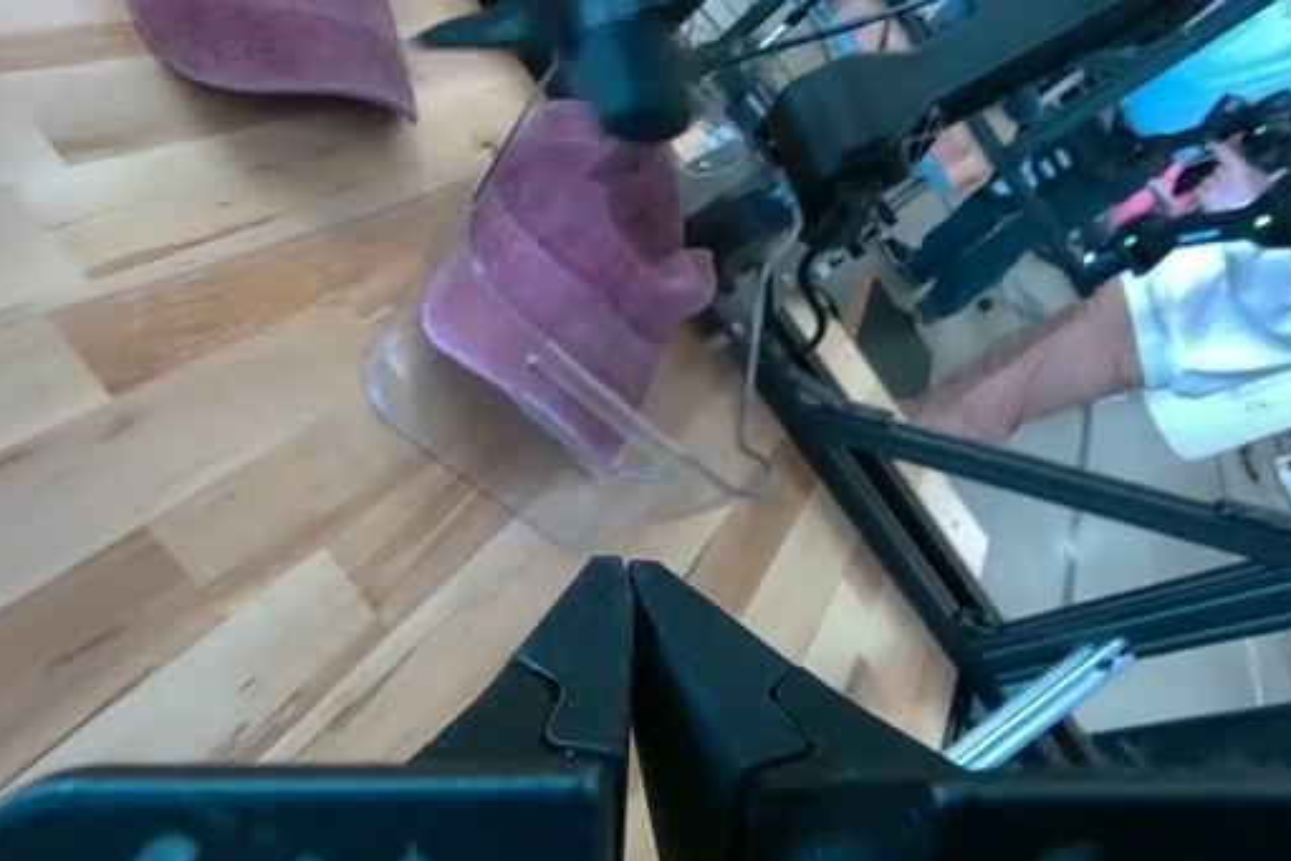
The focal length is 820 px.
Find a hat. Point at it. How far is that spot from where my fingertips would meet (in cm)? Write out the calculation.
Where the fingertips would meet: at (640, 605), depth ≈ 11.0 cm
Hat: at (246, 46), depth ≈ 36.7 cm
Forward = object depth - fingertip depth = 36.7 - 11.0 = 25.7 cm
Right of the fingertips ≈ -15.4 cm
Down from the fingertips ≈ -20.7 cm
Distance = √(forward² + right² + down²) = √(25.7² + (-15.4)² + (-20.7)²) = 36.4 cm
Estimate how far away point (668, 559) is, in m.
0.459
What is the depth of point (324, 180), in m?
0.407
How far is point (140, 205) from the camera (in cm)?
33.5
